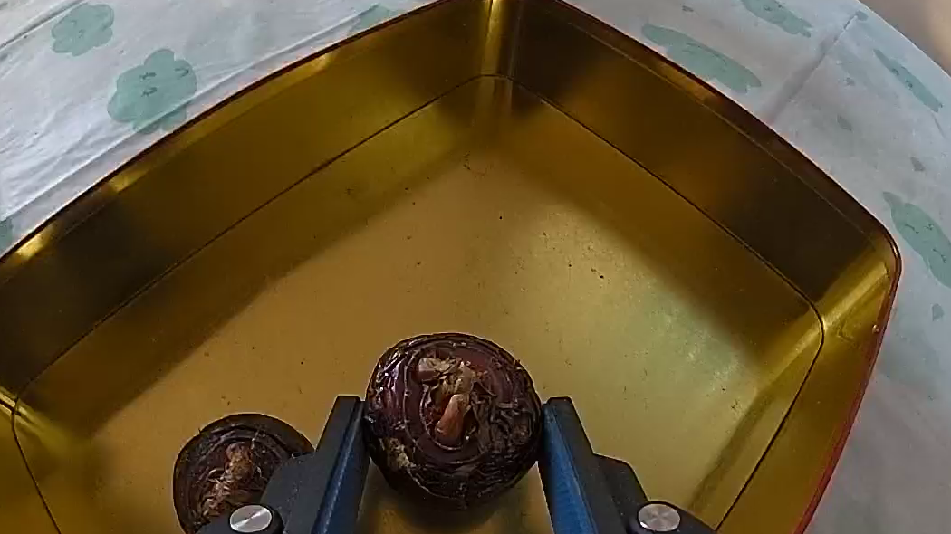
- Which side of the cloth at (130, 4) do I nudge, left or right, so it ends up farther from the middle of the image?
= right
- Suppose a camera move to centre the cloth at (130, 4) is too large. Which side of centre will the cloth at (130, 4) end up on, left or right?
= right
